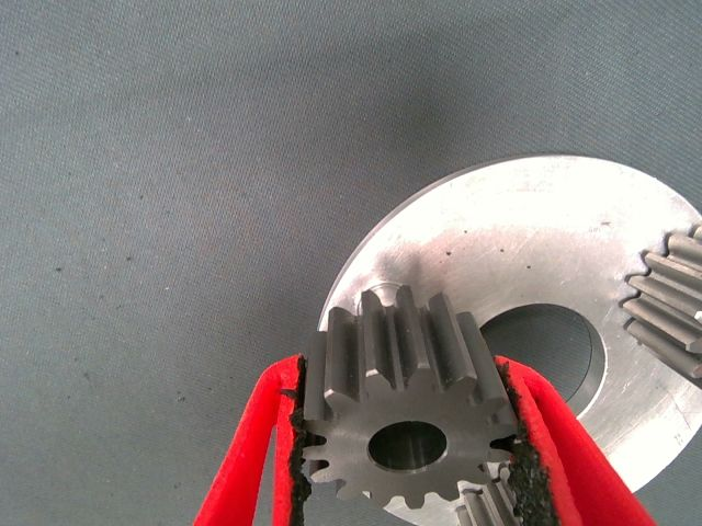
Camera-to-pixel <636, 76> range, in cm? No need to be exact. 12
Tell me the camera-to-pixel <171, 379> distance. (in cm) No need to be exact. 14
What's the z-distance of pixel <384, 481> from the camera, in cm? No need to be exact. 9
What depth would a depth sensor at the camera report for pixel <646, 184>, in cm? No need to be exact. 12
